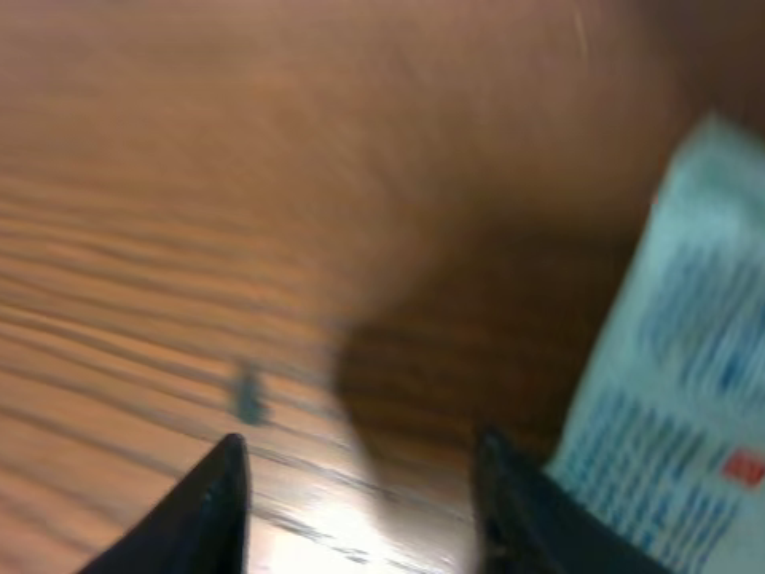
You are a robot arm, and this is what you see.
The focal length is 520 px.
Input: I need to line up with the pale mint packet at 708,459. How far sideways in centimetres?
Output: 7.0 to the right
